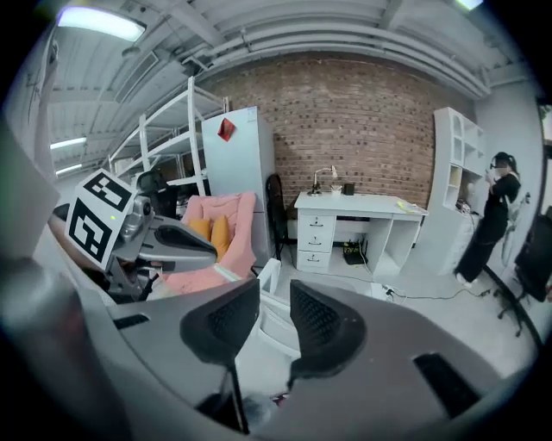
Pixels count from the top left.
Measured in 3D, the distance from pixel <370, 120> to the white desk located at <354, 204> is 1.07 m.
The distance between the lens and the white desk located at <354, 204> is 1.07 m.
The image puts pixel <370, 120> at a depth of 1.09 m.
